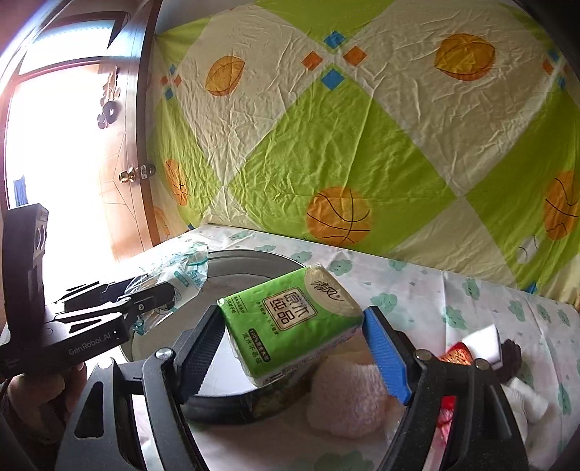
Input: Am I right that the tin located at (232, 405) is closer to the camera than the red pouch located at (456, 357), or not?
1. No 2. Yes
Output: 2.
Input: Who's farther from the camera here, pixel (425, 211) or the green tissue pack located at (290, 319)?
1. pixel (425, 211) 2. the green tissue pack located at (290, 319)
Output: 1.
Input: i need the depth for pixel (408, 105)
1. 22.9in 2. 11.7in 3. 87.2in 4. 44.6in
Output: 2.
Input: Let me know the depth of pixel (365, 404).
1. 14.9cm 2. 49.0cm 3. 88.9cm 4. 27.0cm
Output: 1.
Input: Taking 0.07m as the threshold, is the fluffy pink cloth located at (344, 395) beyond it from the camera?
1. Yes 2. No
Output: 1.
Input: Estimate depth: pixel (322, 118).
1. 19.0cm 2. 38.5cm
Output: 2.
